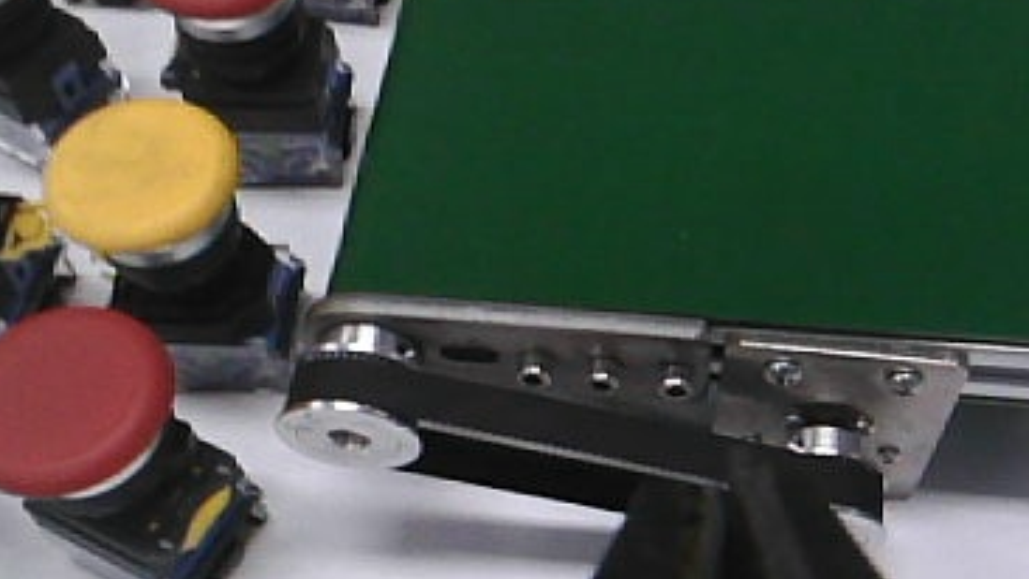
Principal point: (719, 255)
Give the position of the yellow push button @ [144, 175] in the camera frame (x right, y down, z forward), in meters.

(-0.117, -0.016, 0.281)

